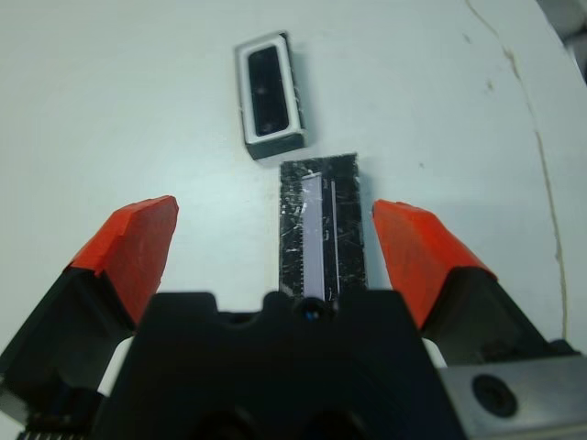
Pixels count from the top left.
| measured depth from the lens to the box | 21.9 cm |
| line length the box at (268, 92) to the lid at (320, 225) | 11.9 cm |
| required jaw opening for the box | 4.9 cm |
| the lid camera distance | 18.1 cm |
